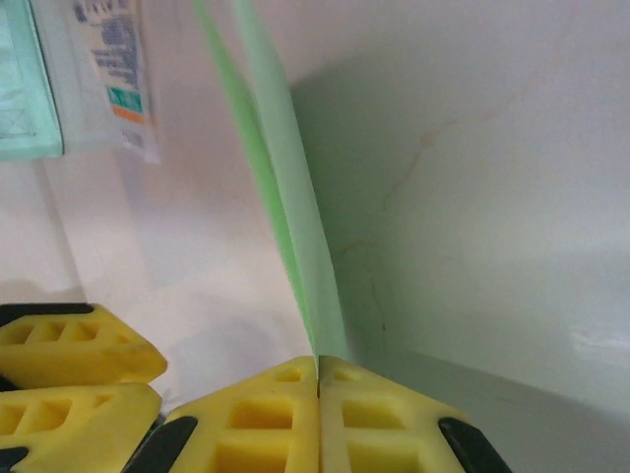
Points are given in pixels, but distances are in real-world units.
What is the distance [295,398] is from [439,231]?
0.255ft

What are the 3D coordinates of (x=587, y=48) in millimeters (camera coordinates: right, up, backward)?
(61, 42, -86)

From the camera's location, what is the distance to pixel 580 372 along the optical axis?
105 millimetres

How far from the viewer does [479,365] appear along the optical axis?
0.128 m

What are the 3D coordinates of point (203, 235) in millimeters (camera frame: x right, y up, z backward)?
(-73, 1, -256)

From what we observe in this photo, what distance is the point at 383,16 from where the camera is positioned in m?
0.119

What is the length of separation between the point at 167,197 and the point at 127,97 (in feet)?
0.255

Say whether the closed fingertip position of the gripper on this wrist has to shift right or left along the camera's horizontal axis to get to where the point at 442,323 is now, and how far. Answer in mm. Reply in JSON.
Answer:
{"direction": "right", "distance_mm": 44}

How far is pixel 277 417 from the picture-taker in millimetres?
72

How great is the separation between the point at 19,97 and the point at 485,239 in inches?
20.59

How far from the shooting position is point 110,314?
0.516 feet

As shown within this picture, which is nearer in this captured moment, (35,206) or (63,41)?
(63,41)

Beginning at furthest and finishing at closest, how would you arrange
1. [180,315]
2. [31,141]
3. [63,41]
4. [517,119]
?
[31,141], [63,41], [180,315], [517,119]

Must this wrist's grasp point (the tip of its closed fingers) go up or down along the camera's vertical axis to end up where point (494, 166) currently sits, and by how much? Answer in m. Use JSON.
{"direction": "up", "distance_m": 0.053}

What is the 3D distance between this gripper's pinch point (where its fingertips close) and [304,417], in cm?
3.0

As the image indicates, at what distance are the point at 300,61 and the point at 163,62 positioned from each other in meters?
0.124

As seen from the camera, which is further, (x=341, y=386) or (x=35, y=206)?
(x=35, y=206)

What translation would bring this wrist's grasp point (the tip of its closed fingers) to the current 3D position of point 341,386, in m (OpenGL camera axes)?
(0.004, 0.005, 0.020)

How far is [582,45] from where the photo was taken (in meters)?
0.086

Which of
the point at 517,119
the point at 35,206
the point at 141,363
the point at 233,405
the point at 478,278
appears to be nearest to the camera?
the point at 233,405

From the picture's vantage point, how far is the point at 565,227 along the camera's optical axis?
9.8 cm

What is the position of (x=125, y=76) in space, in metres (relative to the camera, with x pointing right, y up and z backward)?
(-0.131, 0.112, -0.268)

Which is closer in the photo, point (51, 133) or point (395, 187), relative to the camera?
point (395, 187)

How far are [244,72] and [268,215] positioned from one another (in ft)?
0.223

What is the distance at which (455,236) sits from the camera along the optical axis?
0.122 m

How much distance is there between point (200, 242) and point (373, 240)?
152mm

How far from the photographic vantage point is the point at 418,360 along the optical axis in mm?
147
